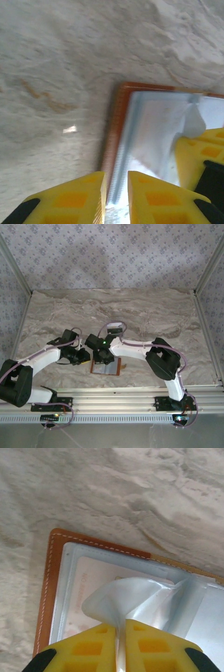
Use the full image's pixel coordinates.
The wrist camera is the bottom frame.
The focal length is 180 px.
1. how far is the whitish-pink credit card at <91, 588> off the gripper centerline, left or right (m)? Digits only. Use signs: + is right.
-0.018
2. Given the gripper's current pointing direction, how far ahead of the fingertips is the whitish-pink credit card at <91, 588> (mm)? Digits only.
25
